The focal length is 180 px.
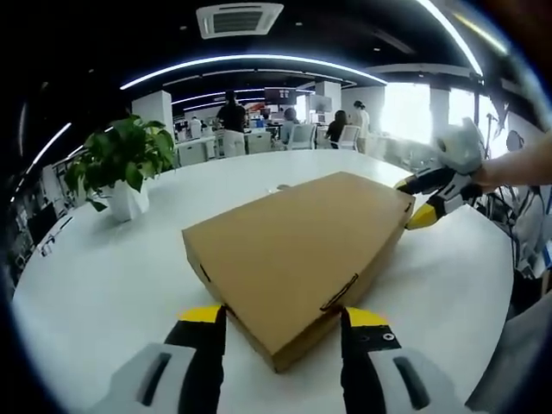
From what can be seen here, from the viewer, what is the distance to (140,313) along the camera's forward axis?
16.9cm

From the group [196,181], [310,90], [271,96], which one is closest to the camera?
[196,181]

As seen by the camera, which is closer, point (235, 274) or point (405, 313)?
point (235, 274)

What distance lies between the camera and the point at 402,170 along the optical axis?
2.427 feet

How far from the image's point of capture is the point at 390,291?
20.4cm

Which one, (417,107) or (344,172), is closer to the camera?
(344,172)

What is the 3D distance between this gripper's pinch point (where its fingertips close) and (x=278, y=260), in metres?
0.026

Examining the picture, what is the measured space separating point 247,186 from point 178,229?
0.255 m

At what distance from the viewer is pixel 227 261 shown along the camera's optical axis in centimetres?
12.7

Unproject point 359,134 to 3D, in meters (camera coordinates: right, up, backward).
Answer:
(1.356, 1.644, -2.821)

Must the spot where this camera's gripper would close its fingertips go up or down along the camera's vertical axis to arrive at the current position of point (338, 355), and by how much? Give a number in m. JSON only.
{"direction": "down", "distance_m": 0.081}

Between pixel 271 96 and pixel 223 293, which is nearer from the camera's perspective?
pixel 223 293

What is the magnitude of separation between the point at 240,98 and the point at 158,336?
22.142ft

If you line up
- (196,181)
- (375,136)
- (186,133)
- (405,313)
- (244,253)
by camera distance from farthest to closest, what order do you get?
1. (186,133)
2. (375,136)
3. (196,181)
4. (405,313)
5. (244,253)

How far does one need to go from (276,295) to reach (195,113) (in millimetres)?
6970

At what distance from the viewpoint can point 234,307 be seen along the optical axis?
9.7cm

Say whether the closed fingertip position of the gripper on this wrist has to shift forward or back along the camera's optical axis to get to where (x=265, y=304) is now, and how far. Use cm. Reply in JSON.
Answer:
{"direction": "back", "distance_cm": 2.5}

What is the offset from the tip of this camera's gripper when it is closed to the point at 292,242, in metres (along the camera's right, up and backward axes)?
(0.009, 0.036, -0.021)

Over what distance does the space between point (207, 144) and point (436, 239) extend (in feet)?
11.497

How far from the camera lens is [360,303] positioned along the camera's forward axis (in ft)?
0.642

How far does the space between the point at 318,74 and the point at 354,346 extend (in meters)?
5.949

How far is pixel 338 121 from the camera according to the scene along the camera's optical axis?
8.344 feet

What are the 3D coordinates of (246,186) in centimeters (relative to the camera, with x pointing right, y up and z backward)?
(-11.7, 11.6, -53.3)

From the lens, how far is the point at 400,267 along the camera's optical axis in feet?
0.778

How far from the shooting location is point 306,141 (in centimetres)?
252.7

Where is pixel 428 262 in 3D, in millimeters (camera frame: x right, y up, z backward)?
(248, -65, -237)

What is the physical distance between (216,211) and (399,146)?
432.9 centimetres
